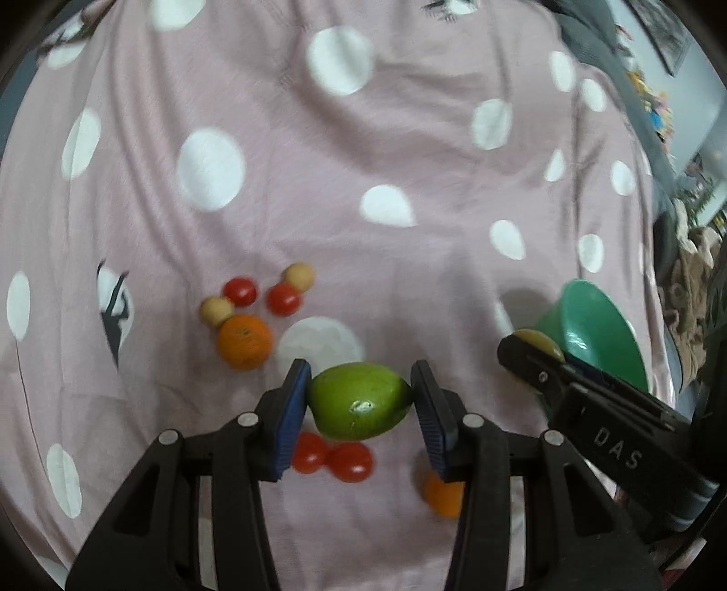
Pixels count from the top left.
Q: Which is nearer to the camera, would you say: pixel (335, 522) or pixel (380, 422)?
[A] pixel (380, 422) [B] pixel (335, 522)
A: [A] pixel (380, 422)
Q: Which of pixel (356, 189) and pixel (393, 72) is at the greater distance from the camera?
[A] pixel (393, 72) [B] pixel (356, 189)
A: [B] pixel (356, 189)
Q: Between pixel (335, 522) and pixel (380, 422), how far is it?
[A] 22.9in [B] 13.4in [C] 4.6in [D] 7.9in
A: [C] 4.6in
Q: Say which is more distant from the camera: pixel (522, 368) or pixel (396, 160).
[A] pixel (522, 368) [B] pixel (396, 160)
A: [B] pixel (396, 160)
Q: Checking: how far is pixel (412, 343) from my camera right now?
[A] 34.3in [B] 5.0in [C] 9.5in [D] 18.1in
A: [C] 9.5in
